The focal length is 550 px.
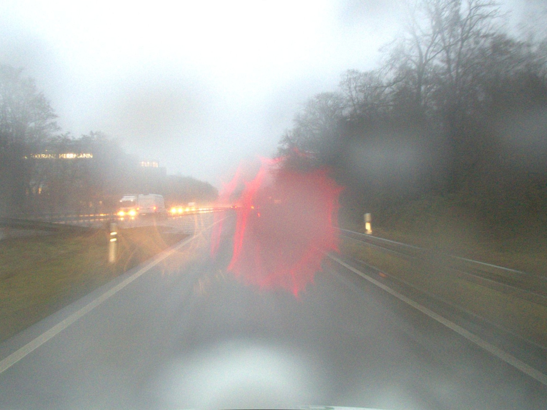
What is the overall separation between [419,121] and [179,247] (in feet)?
63.8

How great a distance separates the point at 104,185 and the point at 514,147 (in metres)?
13.8

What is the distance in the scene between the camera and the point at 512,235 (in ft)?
66.0

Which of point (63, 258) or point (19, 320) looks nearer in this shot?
point (19, 320)

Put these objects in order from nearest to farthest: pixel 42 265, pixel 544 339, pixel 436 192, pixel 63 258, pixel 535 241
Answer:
pixel 544 339, pixel 42 265, pixel 63 258, pixel 535 241, pixel 436 192

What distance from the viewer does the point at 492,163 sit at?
22245 millimetres

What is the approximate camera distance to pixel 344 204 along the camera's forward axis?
1517 cm

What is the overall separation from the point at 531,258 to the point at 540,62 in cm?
598

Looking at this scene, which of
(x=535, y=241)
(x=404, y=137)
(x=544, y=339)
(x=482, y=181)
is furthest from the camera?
(x=404, y=137)

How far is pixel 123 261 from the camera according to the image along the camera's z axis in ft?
46.6

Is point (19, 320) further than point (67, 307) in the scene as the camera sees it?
No

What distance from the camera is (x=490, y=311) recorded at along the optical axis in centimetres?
778

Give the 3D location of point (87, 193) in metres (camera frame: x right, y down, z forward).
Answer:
(-4.71, -0.28, 13.90)

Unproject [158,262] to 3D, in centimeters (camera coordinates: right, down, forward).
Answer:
(-304, 145, 1451)

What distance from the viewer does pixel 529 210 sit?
795 inches

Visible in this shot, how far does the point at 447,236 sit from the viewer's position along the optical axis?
25.0 meters

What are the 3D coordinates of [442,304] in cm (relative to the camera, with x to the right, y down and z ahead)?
(275, 154, 905)

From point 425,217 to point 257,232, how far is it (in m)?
8.54

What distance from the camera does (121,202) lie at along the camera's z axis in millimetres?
14218

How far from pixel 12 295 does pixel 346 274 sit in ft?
28.8

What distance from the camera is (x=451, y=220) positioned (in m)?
25.6

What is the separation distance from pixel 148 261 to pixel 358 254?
6242mm

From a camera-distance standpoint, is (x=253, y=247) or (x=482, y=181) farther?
(x=253, y=247)
